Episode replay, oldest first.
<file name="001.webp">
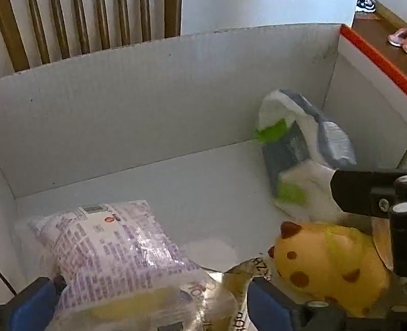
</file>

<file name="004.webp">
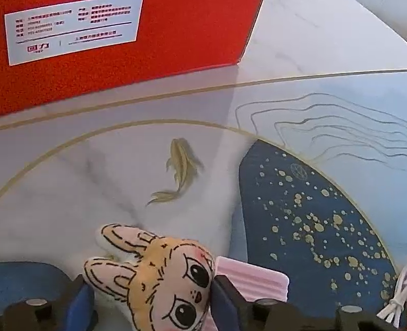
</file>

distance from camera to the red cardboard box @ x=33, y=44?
19.0 cm
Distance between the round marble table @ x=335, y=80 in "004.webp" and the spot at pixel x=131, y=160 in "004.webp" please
21.5 cm
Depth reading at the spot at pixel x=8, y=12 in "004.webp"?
16.6 cm
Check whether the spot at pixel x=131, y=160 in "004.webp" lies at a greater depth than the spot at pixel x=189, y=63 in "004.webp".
No
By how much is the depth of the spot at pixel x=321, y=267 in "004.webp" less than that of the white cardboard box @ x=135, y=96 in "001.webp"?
5.3 cm
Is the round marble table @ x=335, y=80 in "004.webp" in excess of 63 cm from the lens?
No
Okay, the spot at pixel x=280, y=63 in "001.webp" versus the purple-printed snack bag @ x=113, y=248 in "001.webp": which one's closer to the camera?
The purple-printed snack bag @ x=113, y=248 in "001.webp"
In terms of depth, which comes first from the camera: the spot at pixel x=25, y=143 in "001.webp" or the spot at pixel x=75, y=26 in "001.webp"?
The spot at pixel x=25, y=143 in "001.webp"
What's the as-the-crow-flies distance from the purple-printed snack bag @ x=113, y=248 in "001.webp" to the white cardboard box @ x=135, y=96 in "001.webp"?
12.4 cm
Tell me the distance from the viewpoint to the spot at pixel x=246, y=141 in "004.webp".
25.1 cm
